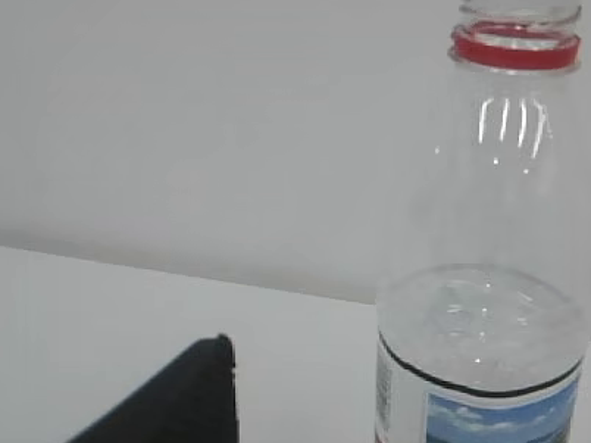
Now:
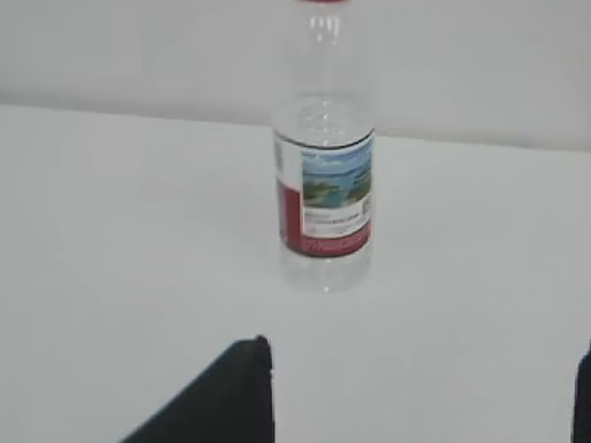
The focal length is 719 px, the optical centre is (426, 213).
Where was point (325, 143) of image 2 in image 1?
[482, 382]
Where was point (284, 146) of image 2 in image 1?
[396, 374]
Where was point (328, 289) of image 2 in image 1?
out of view
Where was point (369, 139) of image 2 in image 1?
[575, 374]
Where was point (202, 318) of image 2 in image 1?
out of view
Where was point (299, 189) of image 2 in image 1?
out of view
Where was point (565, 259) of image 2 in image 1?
out of view
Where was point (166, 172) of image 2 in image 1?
hidden
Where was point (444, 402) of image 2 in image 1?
out of view
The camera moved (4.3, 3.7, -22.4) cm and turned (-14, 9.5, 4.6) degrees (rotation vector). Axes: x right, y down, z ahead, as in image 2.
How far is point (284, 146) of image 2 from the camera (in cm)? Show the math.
Same point in image 1: (396, 374)
Lens distortion: small
With the camera's turn undone = (396, 374) rotated by (14, -9.5, -4.6) degrees = (282, 204)
Disparity in y = 204 − 146 = 58 px
Pixels from centre = 204 − 213 = -9 px
Depth = (focal length × move down − pixels from centre × move ahead) ÷ disparity = (719 × 3.7 − (-9) × (-22.4)) ÷ 58 = (2660.3 − 201.6) ÷ 58 = 2458.7 ÷ 58 = 42.4 cm
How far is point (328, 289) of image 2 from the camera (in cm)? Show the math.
Same point in image 1: out of view, so can't triangulate
Depth ≈ 49.6 cm
